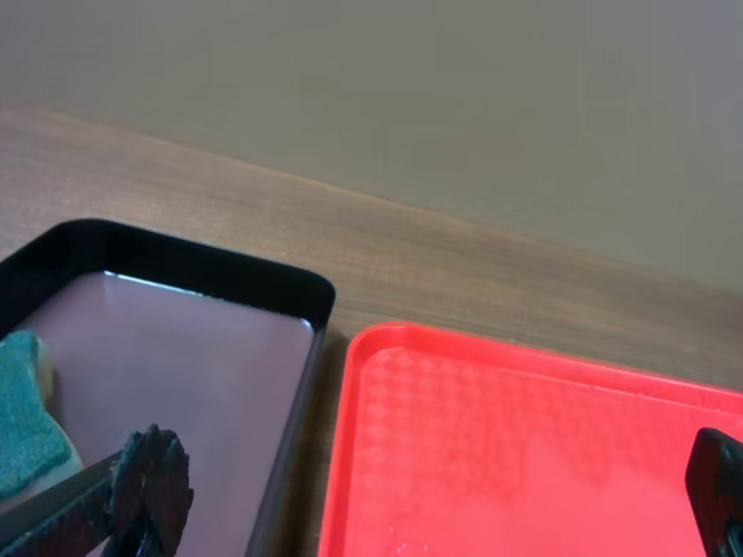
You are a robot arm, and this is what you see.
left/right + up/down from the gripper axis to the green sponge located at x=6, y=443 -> 18.5 centimetres to the left, then 8.4 centimetres down
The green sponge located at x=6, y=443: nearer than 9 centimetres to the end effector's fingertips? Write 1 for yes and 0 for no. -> 0
